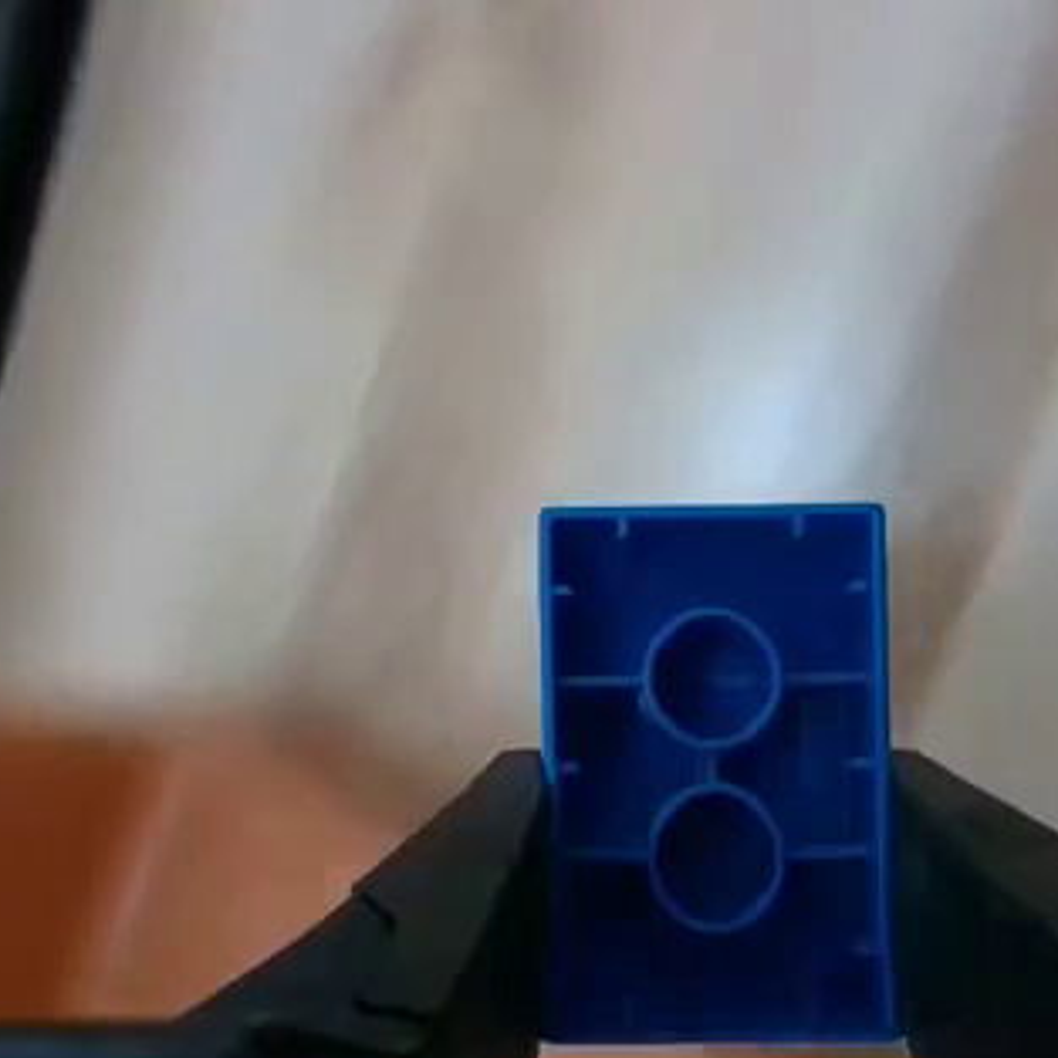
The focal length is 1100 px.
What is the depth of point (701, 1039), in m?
0.097
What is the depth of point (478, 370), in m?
0.228
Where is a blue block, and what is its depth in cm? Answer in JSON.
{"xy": [718, 775], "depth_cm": 9.9}
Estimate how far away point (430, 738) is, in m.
0.237
